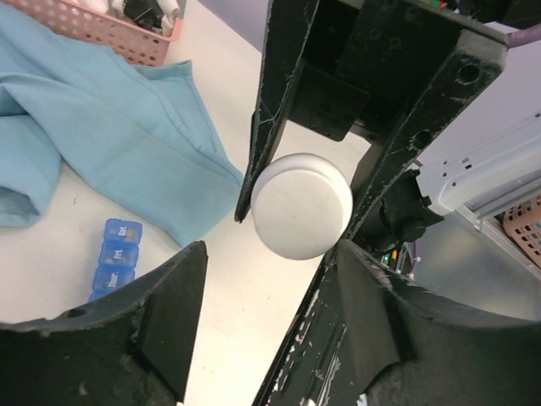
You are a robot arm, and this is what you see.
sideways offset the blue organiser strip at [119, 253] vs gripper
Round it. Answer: left by 0.17 meters
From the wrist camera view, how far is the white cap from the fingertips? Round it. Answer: 0.03 meters
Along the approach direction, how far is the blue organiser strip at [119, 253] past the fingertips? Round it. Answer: 0.11 meters
